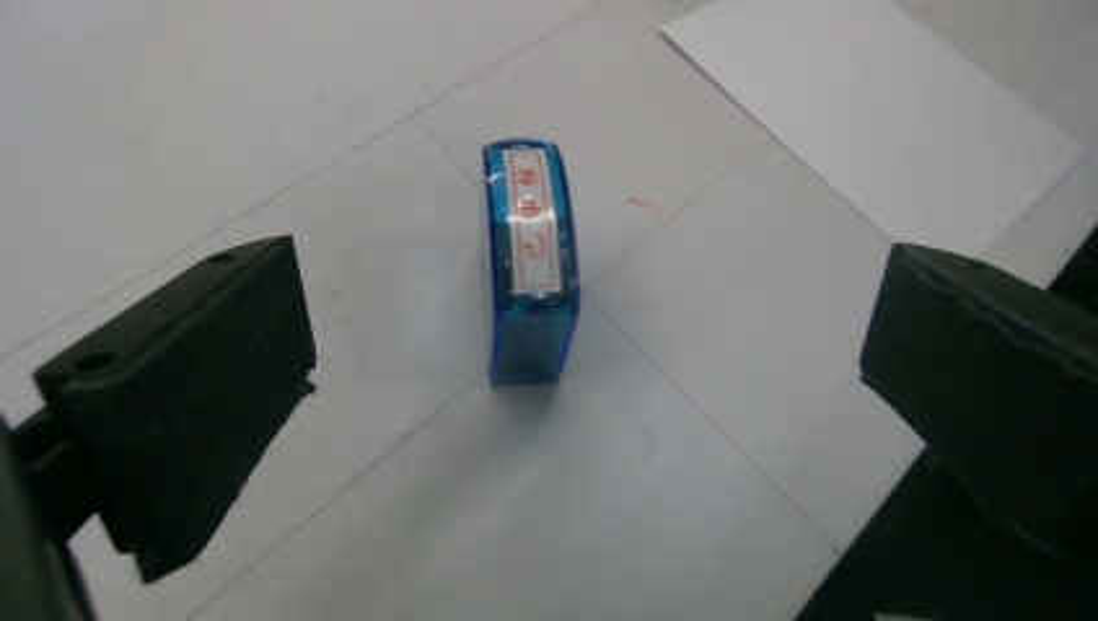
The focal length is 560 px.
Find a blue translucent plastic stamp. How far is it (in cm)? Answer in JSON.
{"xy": [532, 234], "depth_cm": 12.4}
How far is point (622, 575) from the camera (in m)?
0.149
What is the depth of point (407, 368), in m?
0.166
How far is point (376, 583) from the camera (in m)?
0.143
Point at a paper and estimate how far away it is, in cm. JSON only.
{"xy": [928, 146], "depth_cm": 22.1}
